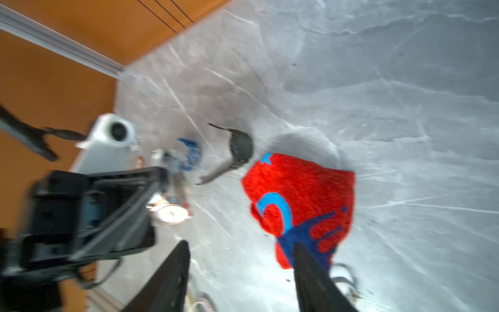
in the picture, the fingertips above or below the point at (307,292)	Above.
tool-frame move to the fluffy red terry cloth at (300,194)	Right 7 cm, down 5 cm, forward 11 cm.
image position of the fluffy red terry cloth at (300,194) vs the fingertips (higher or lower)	Higher.
